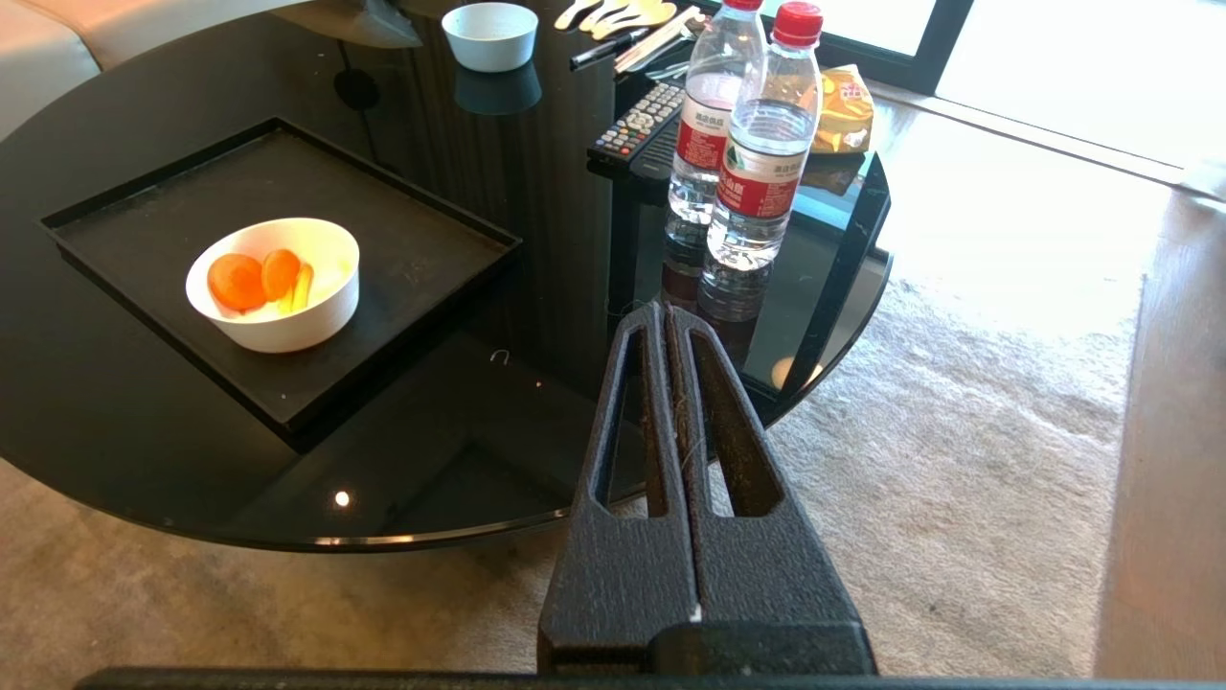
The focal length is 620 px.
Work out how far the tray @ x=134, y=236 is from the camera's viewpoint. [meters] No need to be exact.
Close to 0.55 meters.
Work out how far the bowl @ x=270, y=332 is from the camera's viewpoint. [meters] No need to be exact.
Close to 0.44 meters.
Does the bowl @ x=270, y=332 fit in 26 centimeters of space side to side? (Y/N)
Y
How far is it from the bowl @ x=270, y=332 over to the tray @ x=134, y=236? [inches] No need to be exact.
Approximately 9 inches.
